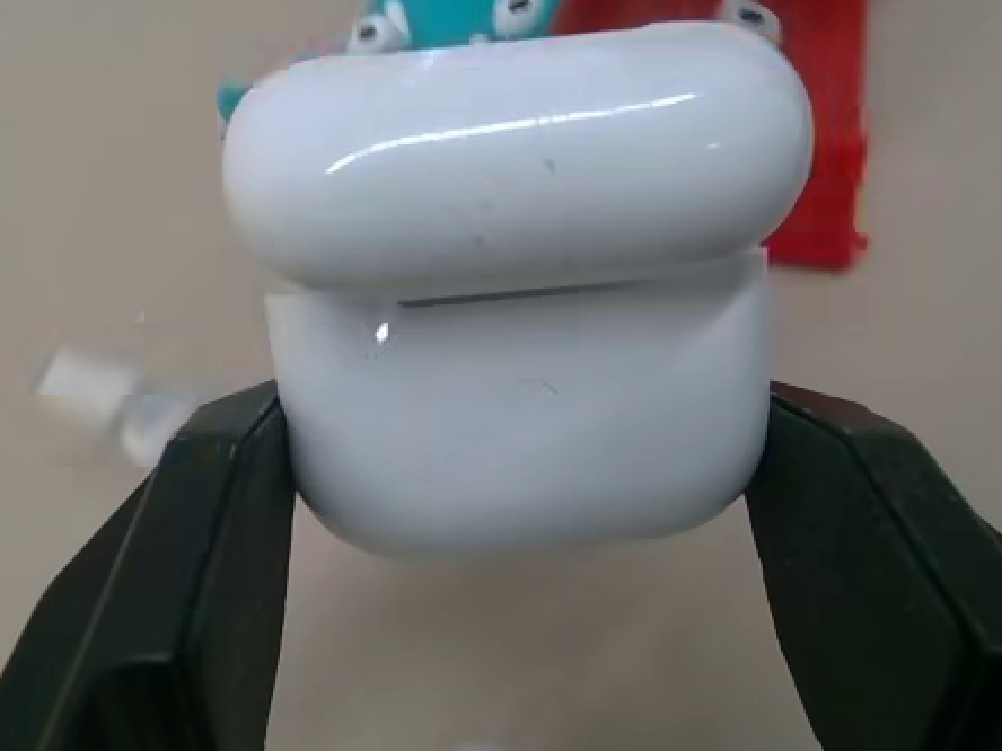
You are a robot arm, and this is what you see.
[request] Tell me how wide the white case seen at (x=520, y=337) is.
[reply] The white case seen at (x=520, y=337): about 1.8 inches.
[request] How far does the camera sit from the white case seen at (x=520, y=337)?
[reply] Maybe 3.2 inches.
